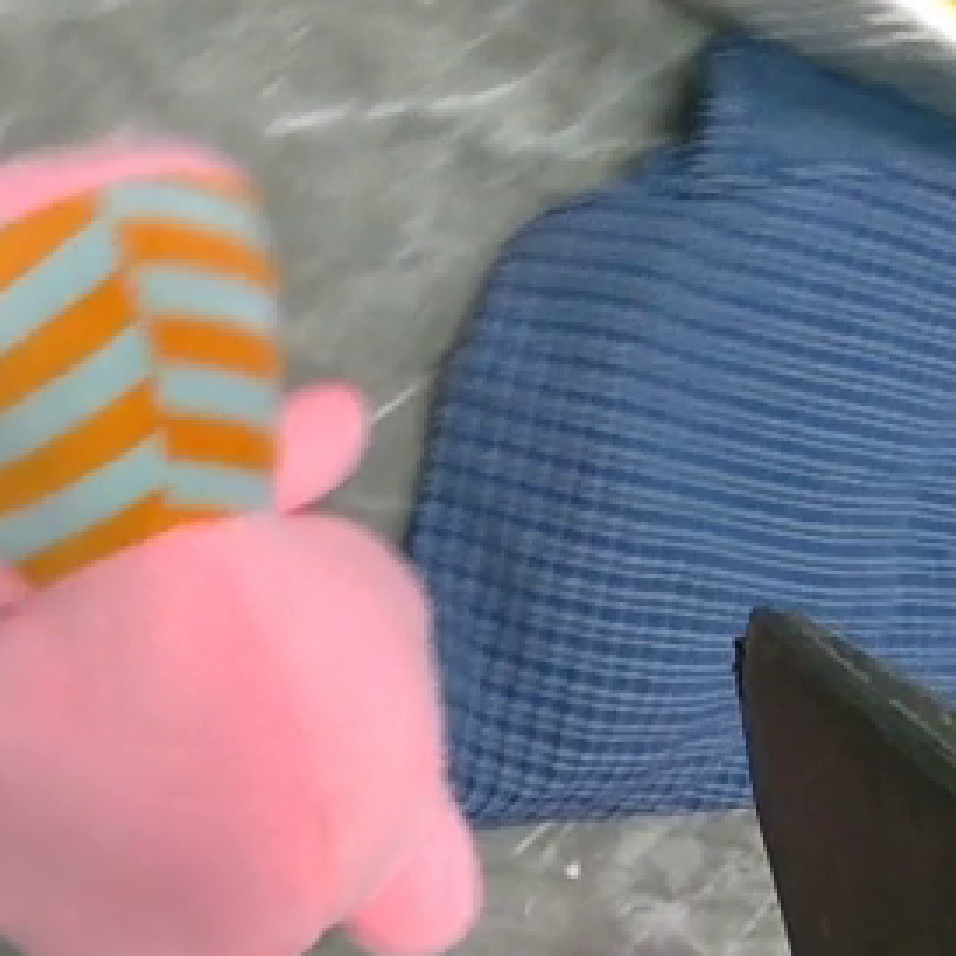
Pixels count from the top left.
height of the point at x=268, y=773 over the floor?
~87 millimeters.

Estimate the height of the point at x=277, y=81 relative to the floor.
~0 millimeters.

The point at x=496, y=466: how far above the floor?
~24 millimeters.

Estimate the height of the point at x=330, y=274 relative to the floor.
~0 millimeters.

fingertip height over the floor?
~189 millimeters.

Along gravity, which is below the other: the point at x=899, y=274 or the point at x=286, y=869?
The point at x=899, y=274.

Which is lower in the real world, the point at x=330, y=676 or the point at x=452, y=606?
The point at x=452, y=606.

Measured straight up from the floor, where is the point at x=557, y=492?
~35 millimeters.

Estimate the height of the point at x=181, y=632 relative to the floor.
~81 millimeters.

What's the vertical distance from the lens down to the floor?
~318 millimeters.

